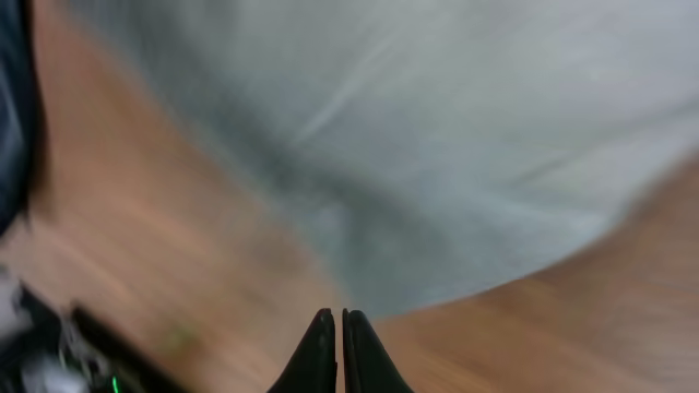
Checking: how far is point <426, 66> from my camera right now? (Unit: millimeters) It's 147 mm away.
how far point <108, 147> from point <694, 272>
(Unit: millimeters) approx 364 mm
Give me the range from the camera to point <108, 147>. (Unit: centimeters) 29 cm, roughly.
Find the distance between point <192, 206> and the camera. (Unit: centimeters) Estimated at 26 cm.
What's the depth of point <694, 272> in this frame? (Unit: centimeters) 13 cm.
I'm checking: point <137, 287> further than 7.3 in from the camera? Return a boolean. true
